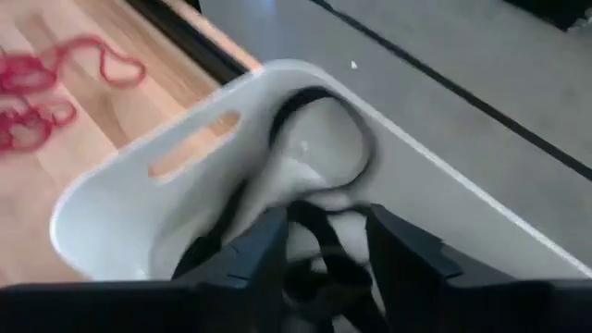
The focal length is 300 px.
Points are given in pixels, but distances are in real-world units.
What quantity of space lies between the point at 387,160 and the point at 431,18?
213.0 centimetres

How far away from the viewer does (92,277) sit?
0.369 feet

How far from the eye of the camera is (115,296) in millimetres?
33

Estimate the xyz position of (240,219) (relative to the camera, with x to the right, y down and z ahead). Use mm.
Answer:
(-41, 33, 196)

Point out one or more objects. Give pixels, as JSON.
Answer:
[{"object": "black band", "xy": [319, 139]}]

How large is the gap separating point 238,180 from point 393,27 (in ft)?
6.325

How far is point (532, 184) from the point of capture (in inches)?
50.96

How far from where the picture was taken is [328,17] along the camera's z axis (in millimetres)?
1825

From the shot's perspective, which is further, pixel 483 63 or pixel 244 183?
pixel 483 63

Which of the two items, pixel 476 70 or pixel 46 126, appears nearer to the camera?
pixel 46 126

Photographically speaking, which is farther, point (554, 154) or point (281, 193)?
point (554, 154)

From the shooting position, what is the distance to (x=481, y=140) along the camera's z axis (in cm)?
140.4

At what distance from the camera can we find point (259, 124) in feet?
0.603

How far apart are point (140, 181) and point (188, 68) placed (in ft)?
0.533

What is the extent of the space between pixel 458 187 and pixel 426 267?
0.086 meters

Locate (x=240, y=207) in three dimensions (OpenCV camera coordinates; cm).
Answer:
(-4.1, 2.6, 20.1)

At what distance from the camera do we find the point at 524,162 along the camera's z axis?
1355 millimetres

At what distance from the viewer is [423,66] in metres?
1.649
